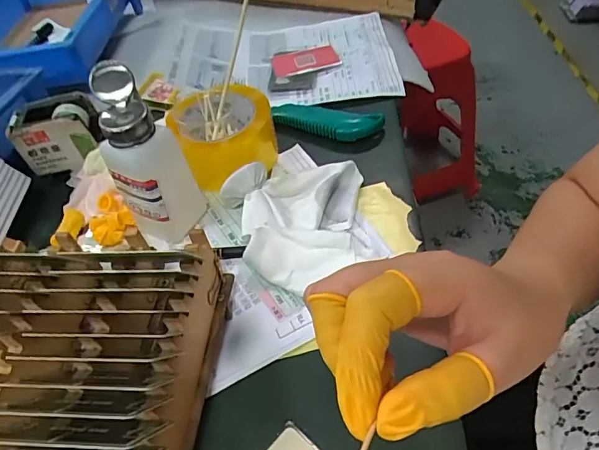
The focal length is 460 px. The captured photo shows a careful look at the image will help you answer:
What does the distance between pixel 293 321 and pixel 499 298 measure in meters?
0.193

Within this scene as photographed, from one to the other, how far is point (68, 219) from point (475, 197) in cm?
116.7

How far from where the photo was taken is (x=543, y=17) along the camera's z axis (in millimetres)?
1866

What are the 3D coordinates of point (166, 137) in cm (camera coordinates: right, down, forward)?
(-11.1, -7.4, 38.5)

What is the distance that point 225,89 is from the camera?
47.3 centimetres

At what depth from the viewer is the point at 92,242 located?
1.433 ft

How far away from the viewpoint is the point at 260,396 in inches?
12.82

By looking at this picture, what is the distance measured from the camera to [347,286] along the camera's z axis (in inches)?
7.59

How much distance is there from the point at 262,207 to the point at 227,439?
0.197 m

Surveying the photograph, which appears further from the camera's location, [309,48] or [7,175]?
[309,48]

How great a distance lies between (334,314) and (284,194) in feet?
0.851

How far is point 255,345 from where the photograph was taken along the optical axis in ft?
1.150

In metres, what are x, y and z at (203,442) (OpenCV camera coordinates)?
(-0.064, 0.145, 0.307)

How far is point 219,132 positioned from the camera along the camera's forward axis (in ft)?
1.590

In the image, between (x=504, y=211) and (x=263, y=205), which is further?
(x=504, y=211)

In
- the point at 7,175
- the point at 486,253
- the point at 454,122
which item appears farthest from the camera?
the point at 454,122

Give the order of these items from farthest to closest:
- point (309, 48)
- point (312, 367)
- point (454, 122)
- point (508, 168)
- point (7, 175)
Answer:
point (454, 122)
point (508, 168)
point (309, 48)
point (7, 175)
point (312, 367)

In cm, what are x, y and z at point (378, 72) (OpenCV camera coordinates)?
(9.8, -19.0, 57.4)

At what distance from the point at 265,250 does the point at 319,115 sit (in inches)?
7.49

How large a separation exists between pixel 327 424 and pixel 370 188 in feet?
0.740

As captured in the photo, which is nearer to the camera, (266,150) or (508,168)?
(266,150)

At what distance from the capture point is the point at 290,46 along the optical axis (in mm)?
649

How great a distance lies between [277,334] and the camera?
1.168 ft
